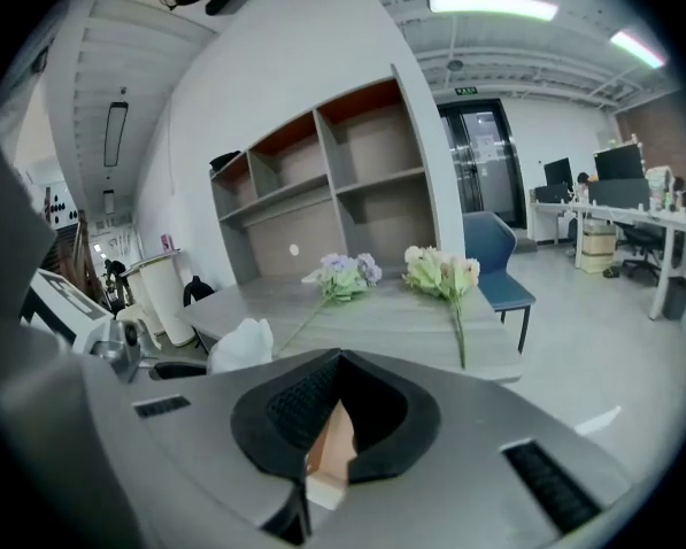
Q: How much distance lies between the blue chair at [492, 256] and the spot at pixel [423, 340], point to point? A rough figure will do.
A: 109 cm
Q: What distance separates the spot at pixel [247, 350] from the camera? A rough figure will do.
A: 12 cm
Q: How far back from the lens is the spot at pixel [214, 184]? A rough figure will do.
A: 66 cm
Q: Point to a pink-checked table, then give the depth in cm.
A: I can't see the pink-checked table here.
